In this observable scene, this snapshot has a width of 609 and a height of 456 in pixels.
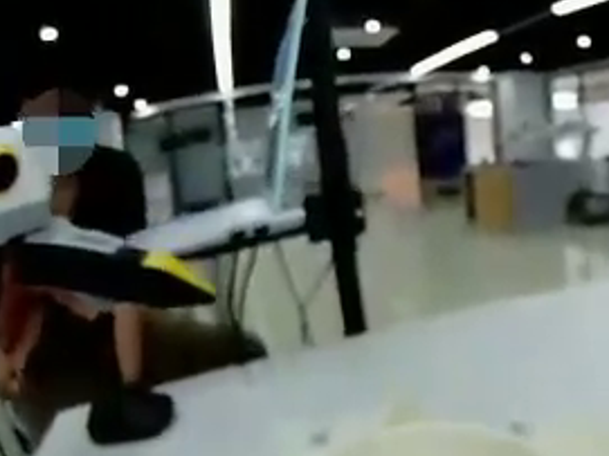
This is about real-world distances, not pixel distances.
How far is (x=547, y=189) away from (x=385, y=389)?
5.345m

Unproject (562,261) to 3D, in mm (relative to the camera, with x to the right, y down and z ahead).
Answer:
(2264, 236, 3777)

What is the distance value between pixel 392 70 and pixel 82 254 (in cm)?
633.8

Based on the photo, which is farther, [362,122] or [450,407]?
[362,122]

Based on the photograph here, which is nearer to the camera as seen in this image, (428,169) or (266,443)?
(266,443)

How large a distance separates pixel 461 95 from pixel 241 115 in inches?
118.25

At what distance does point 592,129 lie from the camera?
5134 millimetres

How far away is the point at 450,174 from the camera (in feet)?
19.906

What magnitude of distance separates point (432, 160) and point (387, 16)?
2.022 metres

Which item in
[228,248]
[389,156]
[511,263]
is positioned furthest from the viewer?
[389,156]

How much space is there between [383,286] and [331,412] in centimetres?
357.4

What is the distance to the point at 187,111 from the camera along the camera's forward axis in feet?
21.721

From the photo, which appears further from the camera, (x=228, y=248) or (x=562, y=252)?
(x=562, y=252)

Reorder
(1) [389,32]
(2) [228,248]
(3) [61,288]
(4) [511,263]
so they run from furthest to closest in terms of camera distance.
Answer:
(1) [389,32] → (4) [511,263] → (2) [228,248] → (3) [61,288]

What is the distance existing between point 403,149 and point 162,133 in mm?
3386

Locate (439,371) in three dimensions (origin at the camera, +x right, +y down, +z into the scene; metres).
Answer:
(0.122, 0.132, 0.410)

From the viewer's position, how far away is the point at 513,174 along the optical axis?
4906mm

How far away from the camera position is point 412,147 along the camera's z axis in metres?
6.201

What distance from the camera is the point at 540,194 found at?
4978 mm

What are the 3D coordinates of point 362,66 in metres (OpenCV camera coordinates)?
(0.668, -2.195, 6.170)

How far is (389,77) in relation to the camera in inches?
240.82

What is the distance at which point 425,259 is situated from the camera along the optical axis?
4.504m

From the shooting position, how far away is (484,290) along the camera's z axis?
3.314 meters
